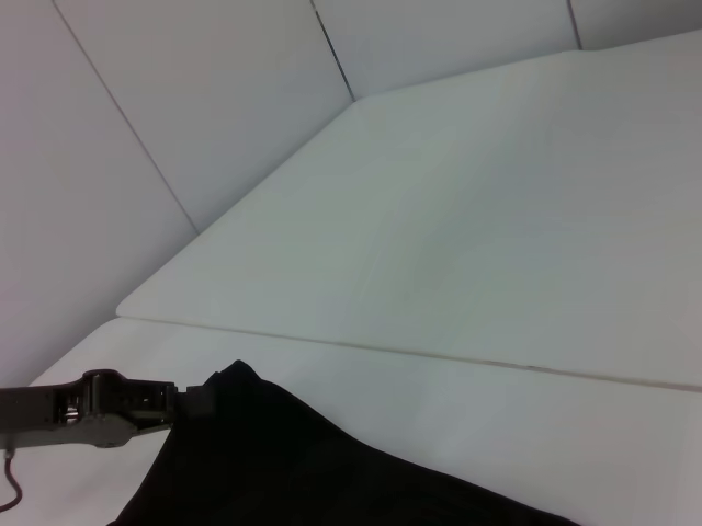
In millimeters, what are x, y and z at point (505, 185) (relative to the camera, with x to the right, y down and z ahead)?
(149, -80, 671)

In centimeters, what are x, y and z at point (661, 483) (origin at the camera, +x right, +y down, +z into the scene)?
(15.2, 10.9, 33.5)

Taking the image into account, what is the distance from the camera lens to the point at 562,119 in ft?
2.436

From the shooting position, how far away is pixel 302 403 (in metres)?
0.512

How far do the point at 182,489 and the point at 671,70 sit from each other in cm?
64.8

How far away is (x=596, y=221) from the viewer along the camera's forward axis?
549 mm

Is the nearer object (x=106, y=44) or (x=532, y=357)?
(x=532, y=357)

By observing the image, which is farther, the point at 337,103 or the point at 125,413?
the point at 337,103

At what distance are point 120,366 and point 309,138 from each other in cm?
53.9

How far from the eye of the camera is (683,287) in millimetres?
444

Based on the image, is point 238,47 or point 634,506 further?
point 238,47

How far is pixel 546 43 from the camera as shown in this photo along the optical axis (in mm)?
918

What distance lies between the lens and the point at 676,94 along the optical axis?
678mm

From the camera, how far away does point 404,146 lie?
2.910ft

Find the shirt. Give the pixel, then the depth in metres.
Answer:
(285, 460), 0.461 metres

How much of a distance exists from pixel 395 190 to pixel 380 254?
141 millimetres

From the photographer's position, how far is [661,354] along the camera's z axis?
40.4cm

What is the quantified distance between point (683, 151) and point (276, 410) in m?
0.410
